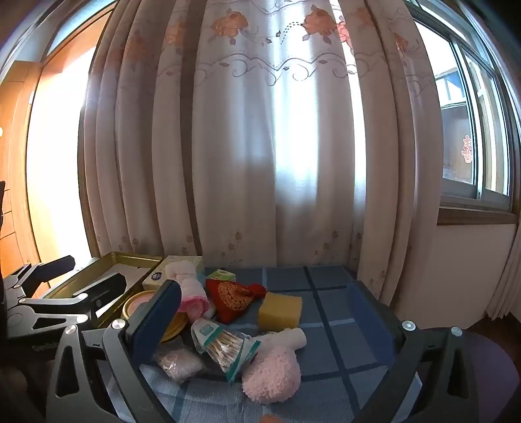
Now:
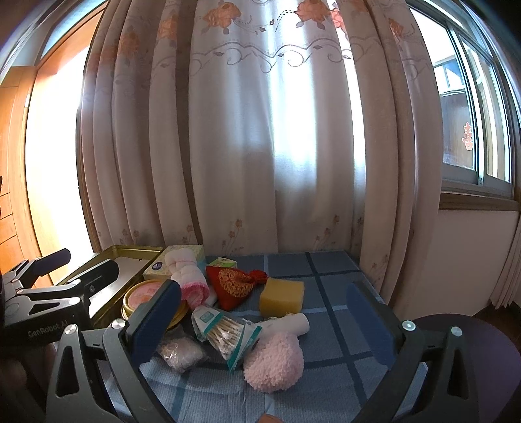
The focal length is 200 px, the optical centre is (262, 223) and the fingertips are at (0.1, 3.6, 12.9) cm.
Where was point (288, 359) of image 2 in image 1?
[286, 373]
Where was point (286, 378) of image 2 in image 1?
[283, 391]
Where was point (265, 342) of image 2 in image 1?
[264, 356]
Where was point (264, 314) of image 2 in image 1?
[262, 327]
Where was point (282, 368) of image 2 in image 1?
[280, 381]
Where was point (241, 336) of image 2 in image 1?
[240, 350]
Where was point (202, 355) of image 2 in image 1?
[201, 367]
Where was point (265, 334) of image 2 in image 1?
[264, 348]
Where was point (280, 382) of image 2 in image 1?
[278, 395]
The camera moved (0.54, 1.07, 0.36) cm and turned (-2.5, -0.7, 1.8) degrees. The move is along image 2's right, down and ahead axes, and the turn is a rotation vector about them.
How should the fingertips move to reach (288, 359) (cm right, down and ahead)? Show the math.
In image 1: (286, 373)
Lens distortion: too large to triangulate
Depth ≈ 16.7 cm
Right of the camera ≈ 2.6 cm
Down from the camera ≈ 13.6 cm
Offset = (right, down, depth) - fingertips = (2.6, 13.6, 16.7) - (0.1, 3.6, 12.9) = (2.5, 10.0, 3.8) cm
Would closing now pinch that exact spot? no
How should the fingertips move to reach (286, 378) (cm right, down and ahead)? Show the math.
In image 1: (283, 391)
Lens distortion: too large to triangulate
Depth ≈ 15.2 cm
Right of the camera ≈ 2.3 cm
Down from the camera ≈ 15.2 cm
Offset = (right, down, depth) - fingertips = (2.3, 15.2, 15.2) - (0.1, 3.6, 12.9) = (2.2, 11.6, 2.3) cm
Would closing now pinch that exact spot? no
